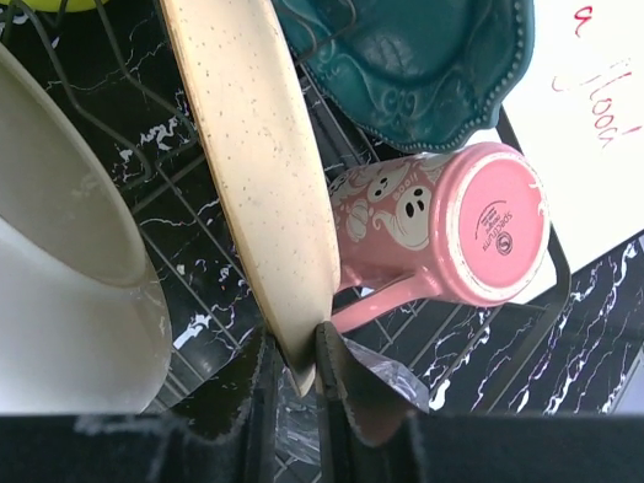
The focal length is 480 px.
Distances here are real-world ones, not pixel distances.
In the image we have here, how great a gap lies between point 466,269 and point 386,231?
0.150 feet

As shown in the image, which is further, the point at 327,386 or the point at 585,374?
the point at 585,374

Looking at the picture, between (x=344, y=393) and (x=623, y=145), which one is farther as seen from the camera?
(x=623, y=145)

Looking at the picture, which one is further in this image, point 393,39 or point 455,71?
point 393,39

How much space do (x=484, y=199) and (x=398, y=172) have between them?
0.048 metres

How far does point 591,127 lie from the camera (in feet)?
1.278

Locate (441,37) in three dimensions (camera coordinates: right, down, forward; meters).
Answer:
(0.045, -0.077, 0.187)

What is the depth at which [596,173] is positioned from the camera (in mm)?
408

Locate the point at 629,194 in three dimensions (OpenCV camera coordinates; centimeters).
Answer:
(26.4, -4.0, 42.4)

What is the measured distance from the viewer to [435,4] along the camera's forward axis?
0.177 meters

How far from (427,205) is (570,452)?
8.28 inches

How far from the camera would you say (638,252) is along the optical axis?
2.042 feet

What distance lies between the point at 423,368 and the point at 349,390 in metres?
0.351

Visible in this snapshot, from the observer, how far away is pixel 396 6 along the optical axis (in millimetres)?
199

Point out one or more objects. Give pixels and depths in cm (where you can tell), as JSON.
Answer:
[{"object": "white plate", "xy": [15, 248]}, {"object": "teal plate", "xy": [420, 39], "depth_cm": 20.0}, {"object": "peach plate", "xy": [248, 150], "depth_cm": 10.4}, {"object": "pink mug", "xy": [445, 230], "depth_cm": 23.1}]

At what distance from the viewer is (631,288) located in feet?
2.020

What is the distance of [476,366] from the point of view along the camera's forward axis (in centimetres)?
45.6

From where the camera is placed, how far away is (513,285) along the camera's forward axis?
0.258 meters
